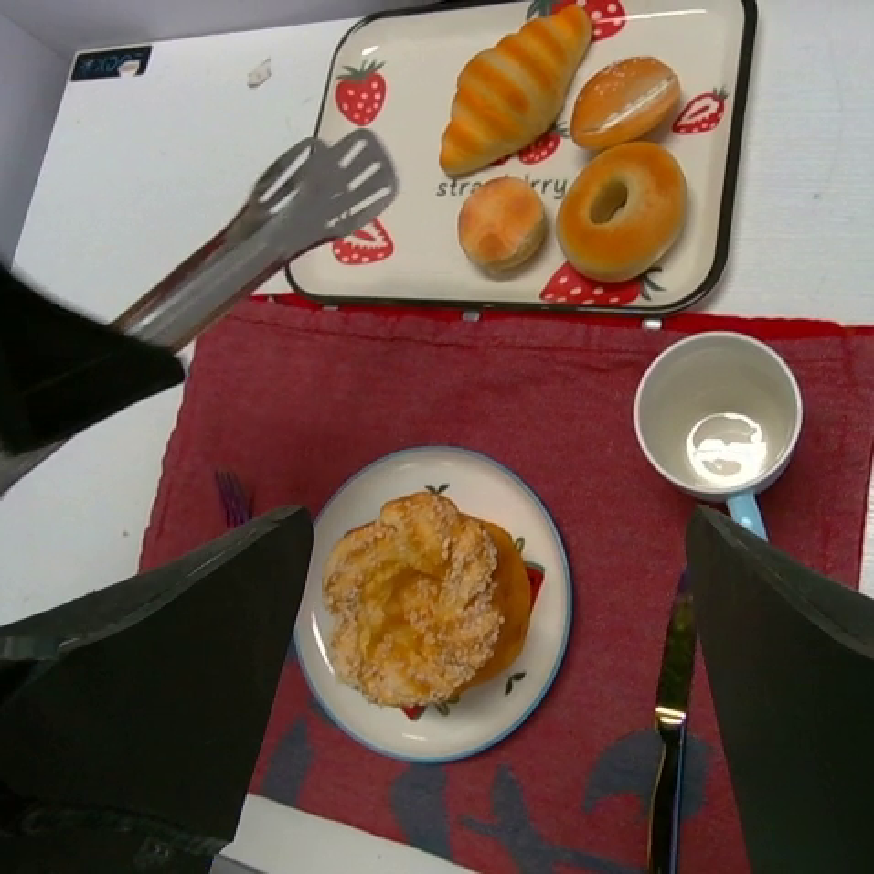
**I'd like to know the width of the small round bun at (500, 220). Report lengths in cm.**
6.4

**What's the camera depth reading for the small round bun at (500, 220)? Report lengths in cm.**
50.0

**How far from the camera would you say the plate at (450, 732) is? Report lengths in cm.**
46.2

